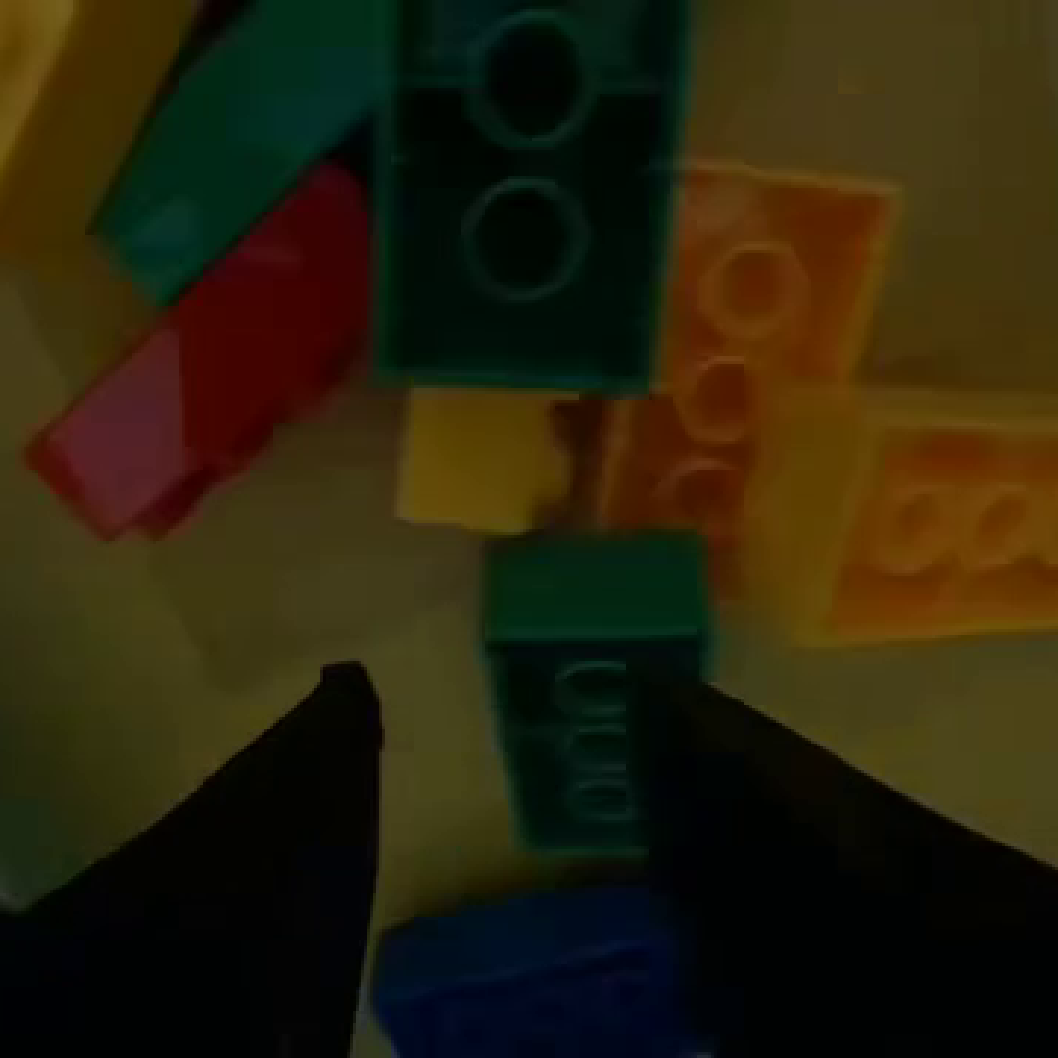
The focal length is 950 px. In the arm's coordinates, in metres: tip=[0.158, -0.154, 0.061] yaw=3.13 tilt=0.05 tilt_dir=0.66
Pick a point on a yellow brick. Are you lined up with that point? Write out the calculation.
Yellow brick: at (959, 515)
Going straight down, the gripper lands at: (500, 611)
Offset right in the image ≈ 0.062 m
Offset up in the image ≈ 0.014 m
Image right, in the arm's axes = (cos(yaw), sin(yaw)) = (cos(3.13), sin(3.13)) = (-1.000, 0.012)
Image up, in the arm's axes = (-sin(yaw), cos(yaw)) = (-0.012, -1.000)
Move = offset right * image right + offset up * image up = 0.062 * (-1.000, 0.012) + 0.014 * (-0.012, -1.000) = (-0.062, -0.013) m
Goal = tip + move = (0.158, -0.154) + (-0.062, -0.013) = (0.096, -0.167) m
Length of the move = sqrt((-0.062)^2 + (-0.013)^2) = 0.063 m
Lined up (within 0.02 m)? 0.063 >= 0.02, so no
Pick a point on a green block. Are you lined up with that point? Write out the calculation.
Green block: at (280, 86)
Going straight down, the gripper lands at: (500, 611)
Offset right in the image ≈ -0.029 m
Offset up in the image ≈ 0.067 m
Image right, in the arm's axes = (cos(yaw), sin(yaw)) = (cos(3.13), sin(3.13)) = (-1.000, 0.012)
Image up, in the arm's axes = (-sin(yaw), cos(yaw)) = (-0.012, -1.000)
Move = offset right * image right + offset up * image up = -0.029 * (-1.000, 0.012) + 0.067 * (-0.012, -1.000) = (0.028, -0.067) m
Goal = tip + move = (0.158, -0.154) + (0.028, -0.067) = (0.186, -0.221) m
Length of the move = sqrt(0.028^2 + (-0.067)^2) = 0.073 m
Lined up (within 0.02 m)? 0.073 >= 0.02, so no
